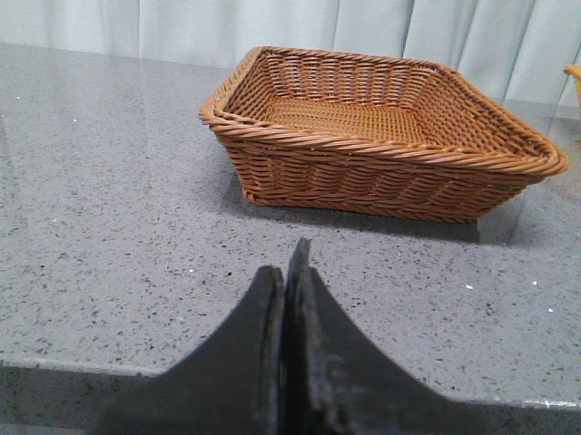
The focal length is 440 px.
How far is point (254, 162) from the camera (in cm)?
28.5
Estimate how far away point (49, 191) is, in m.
0.308
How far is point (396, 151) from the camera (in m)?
0.263
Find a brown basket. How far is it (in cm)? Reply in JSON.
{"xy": [381, 149], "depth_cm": 26.3}
